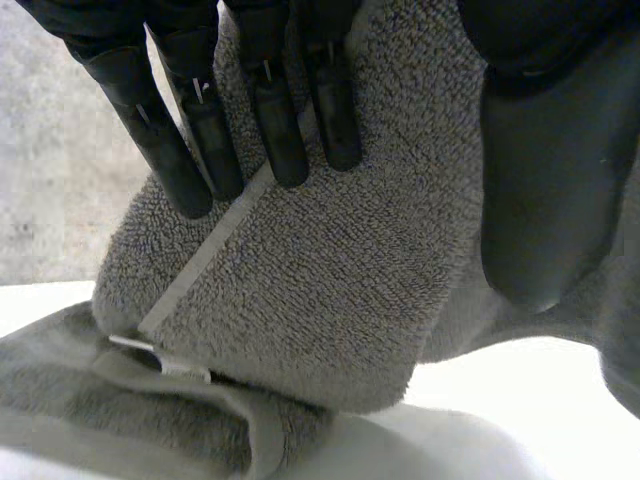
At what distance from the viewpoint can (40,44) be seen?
0.501m

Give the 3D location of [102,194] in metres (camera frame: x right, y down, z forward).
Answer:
(-0.326, -0.073, 0.583)

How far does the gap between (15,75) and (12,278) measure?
10.09 inches

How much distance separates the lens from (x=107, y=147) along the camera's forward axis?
0.580 metres

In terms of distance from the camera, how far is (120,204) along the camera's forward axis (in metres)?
0.607

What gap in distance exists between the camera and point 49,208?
0.529 meters

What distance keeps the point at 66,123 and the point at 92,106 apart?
45mm

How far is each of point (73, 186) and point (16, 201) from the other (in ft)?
0.233

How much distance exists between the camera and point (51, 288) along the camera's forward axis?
0.513 metres

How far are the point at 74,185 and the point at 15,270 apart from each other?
13.5cm

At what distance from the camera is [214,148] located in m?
0.132

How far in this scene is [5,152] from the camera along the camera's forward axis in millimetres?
485

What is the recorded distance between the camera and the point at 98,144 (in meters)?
0.569

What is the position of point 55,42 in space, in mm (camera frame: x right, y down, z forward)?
(-351, -266, 514)

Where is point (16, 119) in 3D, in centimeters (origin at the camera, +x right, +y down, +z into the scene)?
(-38.3, -15.6, 48.9)

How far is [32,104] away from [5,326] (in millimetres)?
307

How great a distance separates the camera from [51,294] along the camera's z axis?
0.486 m

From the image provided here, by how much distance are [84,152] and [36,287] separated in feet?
0.645
